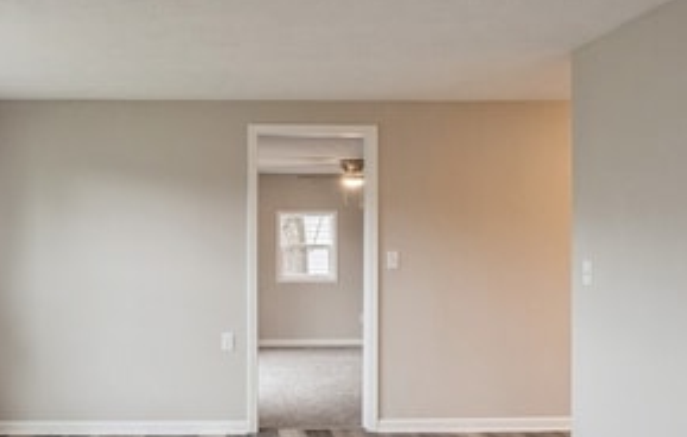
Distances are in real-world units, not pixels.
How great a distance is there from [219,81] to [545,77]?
6.41ft

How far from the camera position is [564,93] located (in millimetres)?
5057

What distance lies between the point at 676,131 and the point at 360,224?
6.47 meters

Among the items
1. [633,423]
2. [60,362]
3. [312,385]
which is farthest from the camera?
[312,385]

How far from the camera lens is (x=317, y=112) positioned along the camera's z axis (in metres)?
5.01

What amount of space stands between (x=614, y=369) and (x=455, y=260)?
1.77 m

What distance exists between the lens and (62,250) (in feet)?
15.3

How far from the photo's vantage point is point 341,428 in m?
5.14

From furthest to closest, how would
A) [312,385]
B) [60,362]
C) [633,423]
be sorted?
[312,385] → [60,362] → [633,423]

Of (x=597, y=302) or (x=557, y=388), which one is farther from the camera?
(x=557, y=388)

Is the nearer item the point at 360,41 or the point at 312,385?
the point at 360,41

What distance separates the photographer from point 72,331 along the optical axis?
4678 millimetres

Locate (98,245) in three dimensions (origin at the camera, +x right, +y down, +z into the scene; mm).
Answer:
(-1724, 193, 4712)

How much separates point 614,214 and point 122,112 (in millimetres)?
3123

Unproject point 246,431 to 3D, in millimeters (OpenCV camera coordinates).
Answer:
(-702, 1482, 4886)

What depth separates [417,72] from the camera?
13.7 feet

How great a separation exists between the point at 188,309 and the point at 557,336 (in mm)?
2602

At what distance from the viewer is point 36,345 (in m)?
4.63

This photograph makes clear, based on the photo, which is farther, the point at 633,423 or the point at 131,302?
the point at 131,302

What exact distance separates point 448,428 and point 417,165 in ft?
6.10

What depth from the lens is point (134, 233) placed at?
475cm

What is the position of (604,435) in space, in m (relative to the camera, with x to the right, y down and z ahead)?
(1.18, 1.01, 3.58)

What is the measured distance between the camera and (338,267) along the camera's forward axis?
9434mm
